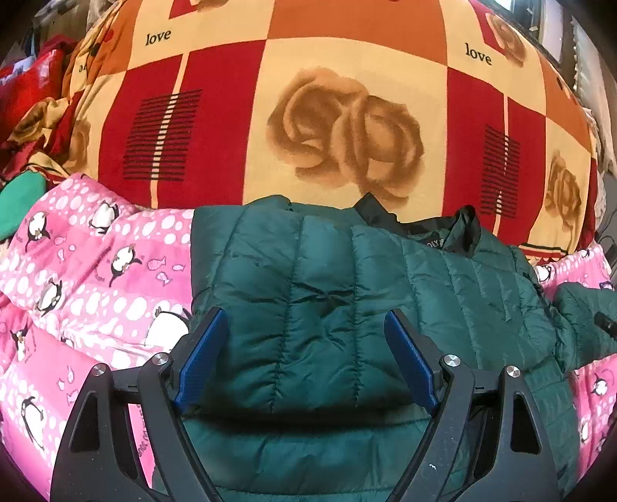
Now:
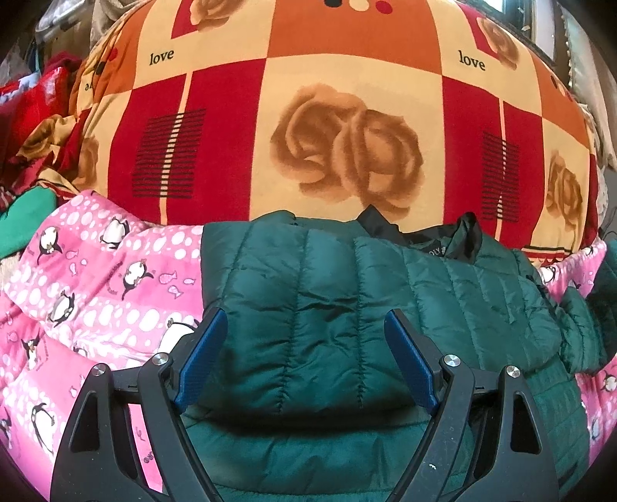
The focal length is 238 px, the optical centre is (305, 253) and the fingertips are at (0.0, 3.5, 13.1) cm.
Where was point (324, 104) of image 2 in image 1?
[324, 88]
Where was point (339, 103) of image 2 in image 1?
[340, 87]
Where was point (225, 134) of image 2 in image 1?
[221, 116]
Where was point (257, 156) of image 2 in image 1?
[253, 139]
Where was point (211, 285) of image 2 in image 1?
[201, 272]
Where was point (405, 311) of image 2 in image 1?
[403, 306]
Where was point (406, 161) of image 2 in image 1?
[407, 150]
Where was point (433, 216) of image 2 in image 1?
[431, 207]
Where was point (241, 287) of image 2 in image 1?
[232, 276]
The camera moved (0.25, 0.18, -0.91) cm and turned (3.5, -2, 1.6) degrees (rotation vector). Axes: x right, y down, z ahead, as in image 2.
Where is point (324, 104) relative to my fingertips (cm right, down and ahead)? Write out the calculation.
In image 1: (324, 88)
Lens distortion: too large to triangulate
Depth by eye ~ 26.3 cm
Right of the camera ~ 2.4 cm
Down from the camera ~ -19.1 cm
From the fingertips = (right, down, depth) - fingertips = (2.4, -19.1, 26.3) - (0.0, 3.5, 13.1) = (2.4, -22.6, 13.2) cm
Between the fingers? no
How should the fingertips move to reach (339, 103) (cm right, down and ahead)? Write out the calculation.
In image 1: (340, 87)
Lens distortion: too large to triangulate
Depth by eye ~ 26.2 cm
Right of the camera ~ 4.4 cm
Down from the camera ~ -19.4 cm
From the fingertips = (right, down, depth) - fingertips = (4.4, -19.4, 26.2) - (0.0, 3.5, 13.1) = (4.4, -22.9, 13.1) cm
Between the fingers? no
